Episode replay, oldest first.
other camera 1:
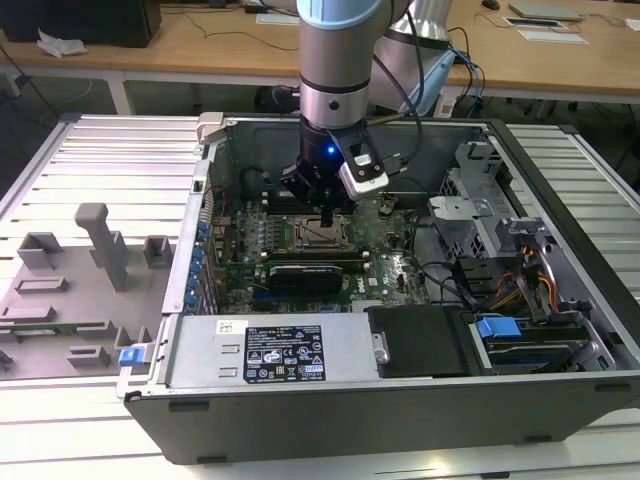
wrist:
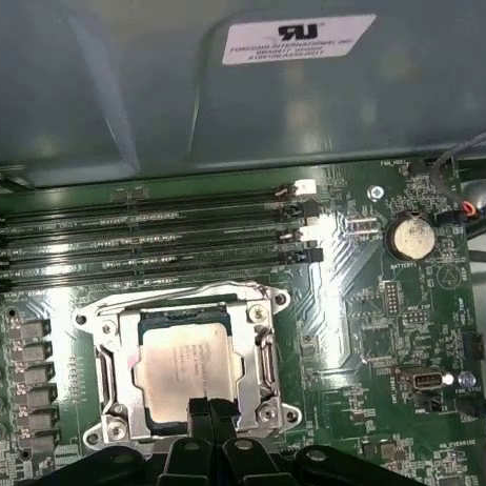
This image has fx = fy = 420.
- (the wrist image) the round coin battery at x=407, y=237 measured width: 0.9 inches
